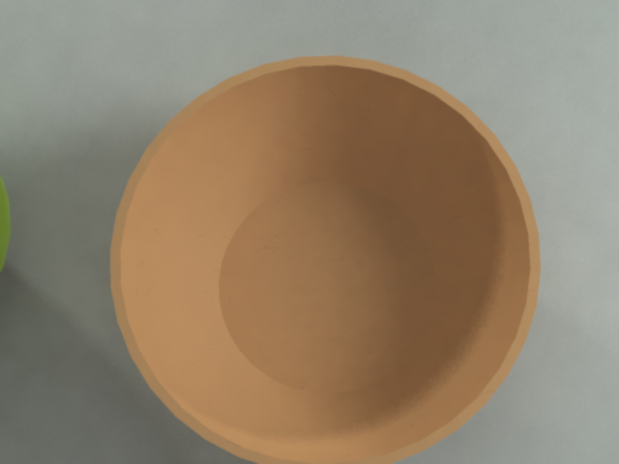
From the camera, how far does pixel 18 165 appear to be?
67.4 centimetres

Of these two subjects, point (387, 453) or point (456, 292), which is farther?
point (456, 292)

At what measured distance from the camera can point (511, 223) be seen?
2.080 feet

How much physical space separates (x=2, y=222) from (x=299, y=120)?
96mm

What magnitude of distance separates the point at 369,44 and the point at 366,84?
0.128ft

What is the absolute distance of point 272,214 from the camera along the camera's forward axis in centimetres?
66.3

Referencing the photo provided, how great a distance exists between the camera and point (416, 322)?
65.3 cm

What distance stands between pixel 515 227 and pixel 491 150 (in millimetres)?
24

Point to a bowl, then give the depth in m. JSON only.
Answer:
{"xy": [325, 263], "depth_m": 0.659}

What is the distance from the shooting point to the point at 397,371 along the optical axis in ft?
2.13

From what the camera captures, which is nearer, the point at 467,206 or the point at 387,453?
the point at 387,453

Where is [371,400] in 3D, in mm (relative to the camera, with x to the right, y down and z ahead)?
(19, 50, 644)

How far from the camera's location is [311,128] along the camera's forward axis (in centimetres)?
65.8

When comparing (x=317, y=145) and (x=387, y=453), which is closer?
(x=387, y=453)

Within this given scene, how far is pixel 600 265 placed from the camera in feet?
2.17

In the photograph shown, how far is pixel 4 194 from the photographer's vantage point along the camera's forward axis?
630 millimetres

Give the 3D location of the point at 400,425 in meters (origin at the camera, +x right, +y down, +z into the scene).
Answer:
(0.027, 0.056, 0.630)

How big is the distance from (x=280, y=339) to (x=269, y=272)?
0.070 ft
